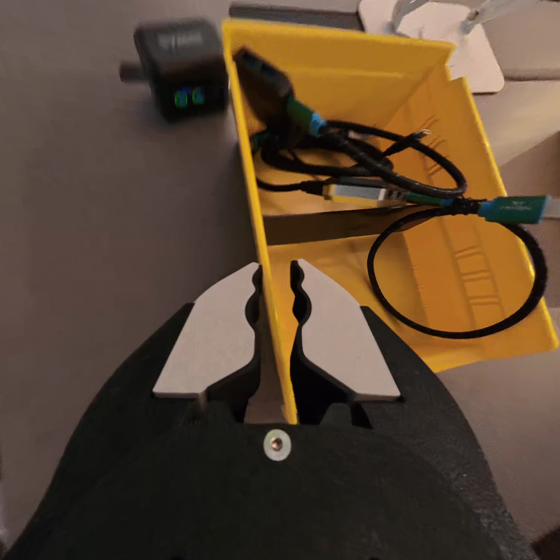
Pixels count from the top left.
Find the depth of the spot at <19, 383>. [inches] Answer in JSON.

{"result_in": 7.6}

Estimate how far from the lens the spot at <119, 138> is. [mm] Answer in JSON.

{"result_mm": 244}

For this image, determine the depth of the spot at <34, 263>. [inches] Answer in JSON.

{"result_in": 8.3}

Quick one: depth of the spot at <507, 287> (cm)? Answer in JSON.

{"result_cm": 19.9}

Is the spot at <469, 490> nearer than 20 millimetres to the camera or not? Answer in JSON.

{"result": false}

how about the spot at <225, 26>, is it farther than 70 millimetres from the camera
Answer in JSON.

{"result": true}

